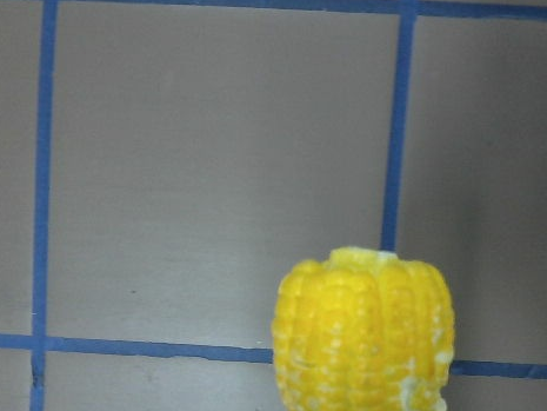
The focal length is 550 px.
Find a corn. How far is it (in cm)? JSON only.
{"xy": [362, 325], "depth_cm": 14.6}
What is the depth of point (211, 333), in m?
0.390
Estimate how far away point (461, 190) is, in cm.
38.0
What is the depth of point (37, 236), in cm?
38.8
